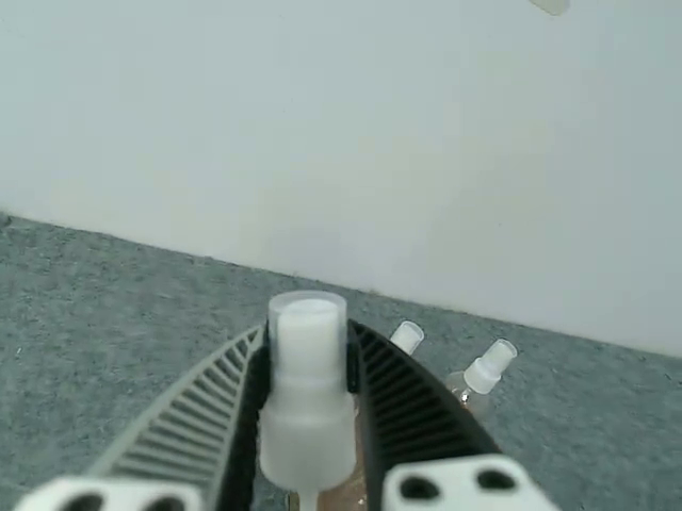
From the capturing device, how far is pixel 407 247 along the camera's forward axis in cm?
50.9

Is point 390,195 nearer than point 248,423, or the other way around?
point 248,423

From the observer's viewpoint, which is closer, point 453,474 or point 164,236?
point 453,474

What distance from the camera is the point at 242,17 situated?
0.356 m

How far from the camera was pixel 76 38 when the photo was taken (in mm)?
360

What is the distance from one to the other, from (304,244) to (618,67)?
31.3 centimetres

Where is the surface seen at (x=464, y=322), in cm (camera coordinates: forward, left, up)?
(53.1, -13.7, -6.9)

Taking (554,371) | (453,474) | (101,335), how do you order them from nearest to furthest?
(453,474) → (101,335) → (554,371)

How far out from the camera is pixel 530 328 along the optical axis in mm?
551

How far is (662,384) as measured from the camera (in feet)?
1.781

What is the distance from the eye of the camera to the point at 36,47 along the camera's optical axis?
364 mm

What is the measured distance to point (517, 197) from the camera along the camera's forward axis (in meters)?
0.470

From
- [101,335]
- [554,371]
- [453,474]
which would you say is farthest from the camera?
[554,371]

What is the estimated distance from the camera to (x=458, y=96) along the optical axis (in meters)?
0.399

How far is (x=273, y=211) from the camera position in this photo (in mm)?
469

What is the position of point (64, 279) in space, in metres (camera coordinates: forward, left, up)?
(0.399, 0.227, -0.016)

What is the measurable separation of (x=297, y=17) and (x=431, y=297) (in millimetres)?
328

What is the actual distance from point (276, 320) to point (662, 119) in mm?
430

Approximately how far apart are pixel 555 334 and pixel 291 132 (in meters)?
0.378

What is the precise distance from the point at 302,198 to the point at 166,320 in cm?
16.6

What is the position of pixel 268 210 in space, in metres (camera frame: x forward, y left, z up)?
(0.468, 0.070, 0.048)

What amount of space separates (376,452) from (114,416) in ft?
1.006
